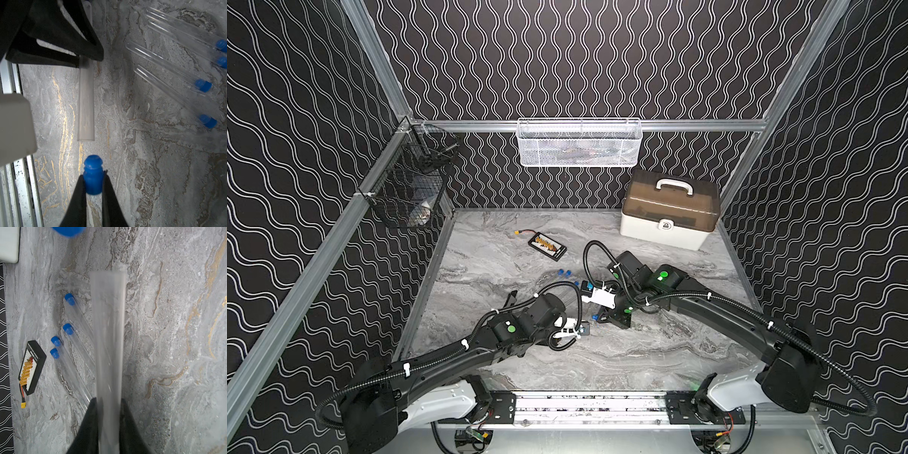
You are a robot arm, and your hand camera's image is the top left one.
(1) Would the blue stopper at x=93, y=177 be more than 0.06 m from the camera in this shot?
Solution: yes
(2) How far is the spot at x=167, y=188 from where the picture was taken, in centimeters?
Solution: 23.9 cm
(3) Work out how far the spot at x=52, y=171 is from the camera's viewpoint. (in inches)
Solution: 9.2 in
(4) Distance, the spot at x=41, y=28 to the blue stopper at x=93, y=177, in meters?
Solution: 0.092 m
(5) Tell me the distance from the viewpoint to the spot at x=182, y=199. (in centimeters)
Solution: 23.9 cm
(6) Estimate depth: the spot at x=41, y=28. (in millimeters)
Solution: 69 mm
